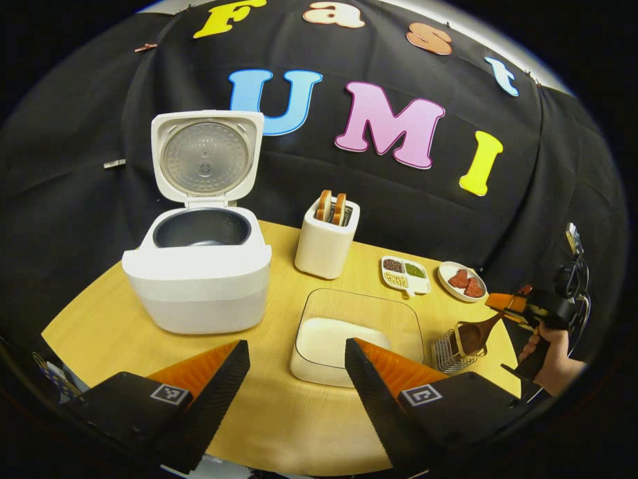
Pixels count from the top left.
Of the spot at pixel (223, 208) and the spot at pixel (450, 138), nearest the camera position is the spot at pixel (223, 208).
The estimated depth of the spot at pixel (106, 258) from the camera is 639 mm.
A straight line from the spot at pixel (450, 138) to the spot at pixel (423, 342) would be 722 mm long.
The camera sees the spot at pixel (411, 350) at a depth of 368 mm.
The spot at pixel (184, 308) sits 263 mm from the camera.
Relative to the camera, the spot at pixel (423, 342) sits at a depth of 413 mm.
Judging by eye, the spot at pixel (436, 168) is 669 mm from the camera.
